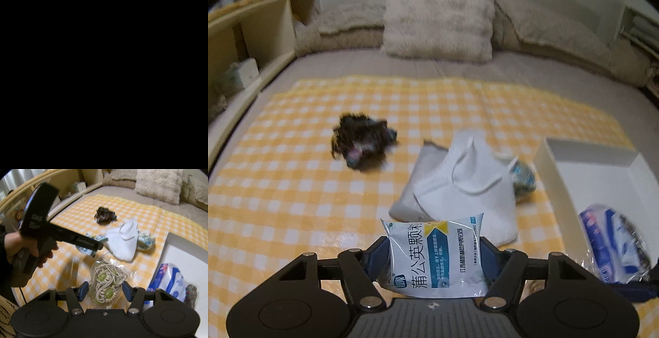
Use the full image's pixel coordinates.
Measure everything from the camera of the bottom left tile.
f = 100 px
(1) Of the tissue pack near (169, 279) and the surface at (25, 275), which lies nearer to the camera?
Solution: the surface at (25, 275)
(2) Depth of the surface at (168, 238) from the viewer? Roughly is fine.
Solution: 27 cm
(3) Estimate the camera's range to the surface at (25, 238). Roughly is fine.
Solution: 11 cm
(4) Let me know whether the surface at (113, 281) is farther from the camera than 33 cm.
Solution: no
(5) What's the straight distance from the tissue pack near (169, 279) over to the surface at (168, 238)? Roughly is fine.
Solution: 17 cm
